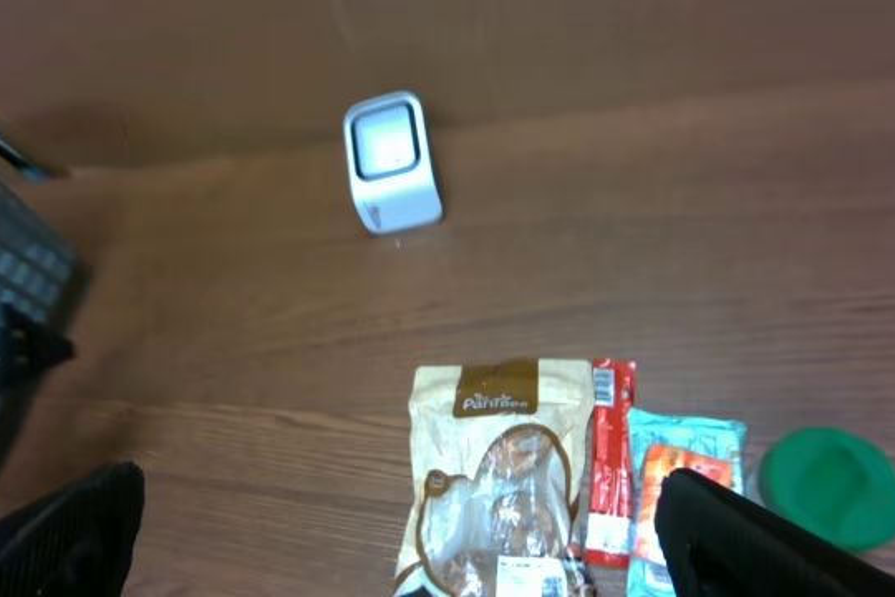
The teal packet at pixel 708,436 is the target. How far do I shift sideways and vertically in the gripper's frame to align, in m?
0.207 to the right, 0.168 down

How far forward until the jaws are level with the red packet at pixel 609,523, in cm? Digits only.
21.1

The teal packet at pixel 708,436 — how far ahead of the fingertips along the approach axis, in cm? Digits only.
22.2

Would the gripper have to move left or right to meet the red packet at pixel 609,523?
right

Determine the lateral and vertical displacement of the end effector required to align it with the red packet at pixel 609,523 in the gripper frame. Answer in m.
0.146 to the right, 0.236 down

